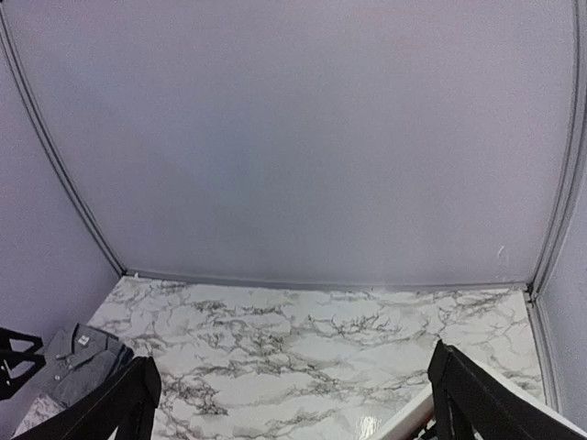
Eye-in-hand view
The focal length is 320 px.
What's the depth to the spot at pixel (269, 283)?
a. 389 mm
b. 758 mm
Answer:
b
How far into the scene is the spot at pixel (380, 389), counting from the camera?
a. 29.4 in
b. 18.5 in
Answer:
b
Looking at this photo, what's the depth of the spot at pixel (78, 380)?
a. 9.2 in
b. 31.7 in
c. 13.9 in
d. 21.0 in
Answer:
d
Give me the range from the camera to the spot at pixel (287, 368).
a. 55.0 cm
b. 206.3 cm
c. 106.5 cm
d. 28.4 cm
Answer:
a
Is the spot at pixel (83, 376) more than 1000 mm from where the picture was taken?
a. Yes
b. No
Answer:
b
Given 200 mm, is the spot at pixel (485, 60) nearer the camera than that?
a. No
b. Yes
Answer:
a
